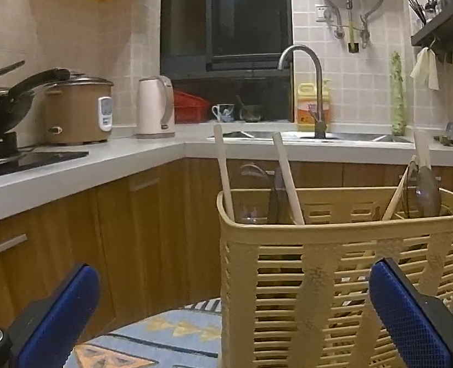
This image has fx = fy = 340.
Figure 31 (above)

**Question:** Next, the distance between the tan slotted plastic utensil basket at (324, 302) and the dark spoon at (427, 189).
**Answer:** ~13.7 cm

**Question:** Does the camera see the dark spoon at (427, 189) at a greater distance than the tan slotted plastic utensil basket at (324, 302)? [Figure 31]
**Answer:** yes

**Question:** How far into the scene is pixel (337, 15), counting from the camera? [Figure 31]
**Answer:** ~137.1 cm

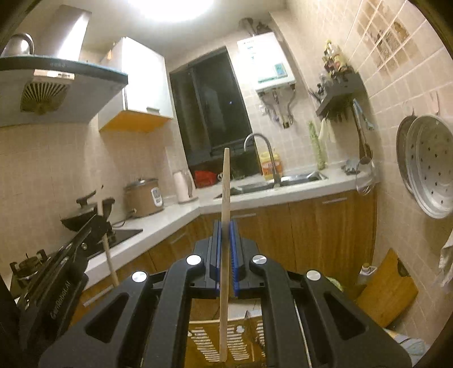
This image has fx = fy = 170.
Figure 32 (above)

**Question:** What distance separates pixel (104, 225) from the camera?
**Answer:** ~12.2 cm

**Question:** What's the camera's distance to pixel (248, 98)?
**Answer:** ~136.6 cm

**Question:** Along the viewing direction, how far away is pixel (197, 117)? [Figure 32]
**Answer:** ~163.1 cm

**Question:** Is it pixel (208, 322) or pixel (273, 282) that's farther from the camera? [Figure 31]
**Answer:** pixel (208, 322)

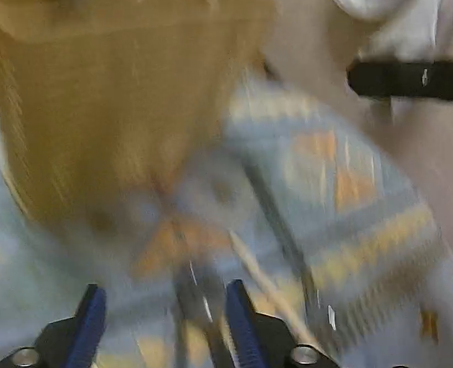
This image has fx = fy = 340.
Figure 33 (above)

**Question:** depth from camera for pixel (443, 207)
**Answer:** ~57.1 cm

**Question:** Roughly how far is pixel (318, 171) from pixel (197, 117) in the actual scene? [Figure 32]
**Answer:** ~122.1 cm

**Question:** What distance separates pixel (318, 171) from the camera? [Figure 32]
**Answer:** ~118.3 cm

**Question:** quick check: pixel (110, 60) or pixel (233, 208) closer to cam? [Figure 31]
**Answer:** pixel (233, 208)

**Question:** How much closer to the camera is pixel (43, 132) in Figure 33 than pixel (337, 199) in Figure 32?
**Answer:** 60.2 cm

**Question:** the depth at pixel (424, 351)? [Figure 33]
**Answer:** ~24.4 cm

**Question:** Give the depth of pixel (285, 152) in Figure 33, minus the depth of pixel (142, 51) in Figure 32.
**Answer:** -67.4 cm

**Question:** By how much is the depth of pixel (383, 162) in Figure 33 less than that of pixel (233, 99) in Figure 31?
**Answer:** 126.7 cm

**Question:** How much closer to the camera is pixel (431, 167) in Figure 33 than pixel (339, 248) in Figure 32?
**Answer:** 20.3 cm

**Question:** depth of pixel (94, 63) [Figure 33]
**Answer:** ~13.8 cm

